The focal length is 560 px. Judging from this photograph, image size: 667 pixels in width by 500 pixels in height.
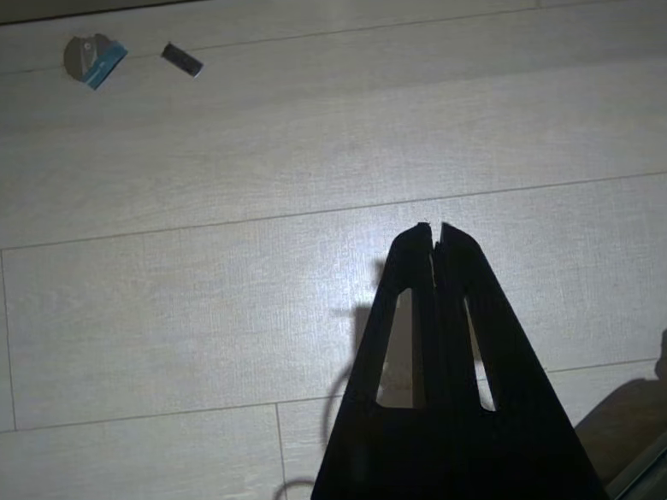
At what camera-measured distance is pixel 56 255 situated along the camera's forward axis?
0.653 metres

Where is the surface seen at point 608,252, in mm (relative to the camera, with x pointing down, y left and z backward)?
(3, -301, -585)

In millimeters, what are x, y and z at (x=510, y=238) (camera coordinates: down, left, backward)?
(-13, -196, -598)

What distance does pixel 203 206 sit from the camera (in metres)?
0.638

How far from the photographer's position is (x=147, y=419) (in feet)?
2.048

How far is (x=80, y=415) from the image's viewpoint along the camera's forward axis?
63.4 cm

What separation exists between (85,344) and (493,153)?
499 mm

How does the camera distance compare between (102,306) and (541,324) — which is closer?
(541,324)

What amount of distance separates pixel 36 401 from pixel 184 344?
0.583 ft

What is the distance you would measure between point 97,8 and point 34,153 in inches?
7.02

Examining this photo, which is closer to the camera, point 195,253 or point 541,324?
point 541,324

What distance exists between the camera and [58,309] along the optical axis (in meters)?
0.647

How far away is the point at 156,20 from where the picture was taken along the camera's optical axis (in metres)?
0.663

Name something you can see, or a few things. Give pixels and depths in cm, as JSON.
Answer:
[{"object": "pale wood-plank floor", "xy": [195, 293], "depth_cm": 63.0}]

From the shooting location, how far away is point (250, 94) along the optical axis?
644 mm

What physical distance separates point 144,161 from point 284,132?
0.160 meters

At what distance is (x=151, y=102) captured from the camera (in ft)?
2.152
